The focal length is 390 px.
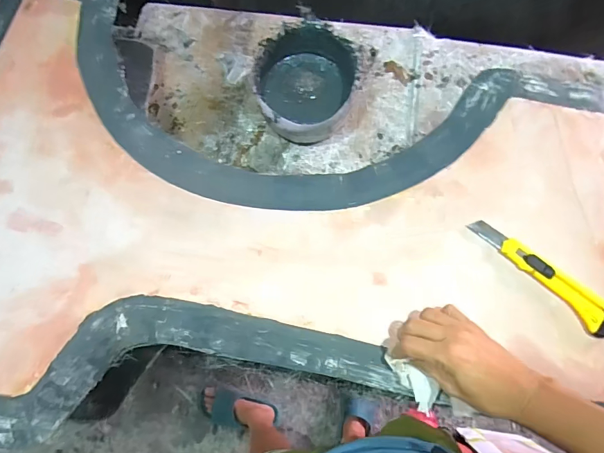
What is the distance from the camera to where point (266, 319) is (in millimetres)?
452

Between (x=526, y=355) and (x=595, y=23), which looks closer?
(x=526, y=355)

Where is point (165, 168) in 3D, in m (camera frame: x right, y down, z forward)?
(-0.180, -0.076, 0.515)

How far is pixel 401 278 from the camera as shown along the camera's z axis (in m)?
0.46

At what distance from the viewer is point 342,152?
0.71 meters

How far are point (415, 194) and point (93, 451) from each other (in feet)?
4.33

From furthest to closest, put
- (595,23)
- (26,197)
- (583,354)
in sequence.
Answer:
(595,23) → (26,197) → (583,354)

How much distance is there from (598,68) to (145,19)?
87.7 cm

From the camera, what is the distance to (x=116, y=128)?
536 millimetres

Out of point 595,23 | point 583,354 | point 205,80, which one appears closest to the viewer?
point 583,354

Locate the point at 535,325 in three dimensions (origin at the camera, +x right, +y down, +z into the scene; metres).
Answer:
(0.266, 0.112, 0.446)

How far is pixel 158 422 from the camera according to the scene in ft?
4.12

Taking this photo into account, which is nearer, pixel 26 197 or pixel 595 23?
pixel 26 197

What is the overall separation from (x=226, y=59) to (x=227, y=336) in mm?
554

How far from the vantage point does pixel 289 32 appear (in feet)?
2.16

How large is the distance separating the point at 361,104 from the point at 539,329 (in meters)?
0.47

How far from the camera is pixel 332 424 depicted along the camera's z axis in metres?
1.24

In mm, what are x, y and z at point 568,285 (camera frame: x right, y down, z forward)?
(300, 67, 441)

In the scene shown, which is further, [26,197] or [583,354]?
[26,197]

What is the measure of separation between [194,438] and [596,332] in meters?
1.18

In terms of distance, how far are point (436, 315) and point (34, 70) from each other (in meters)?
0.63

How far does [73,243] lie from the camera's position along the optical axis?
482 mm

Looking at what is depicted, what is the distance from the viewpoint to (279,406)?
1.25m
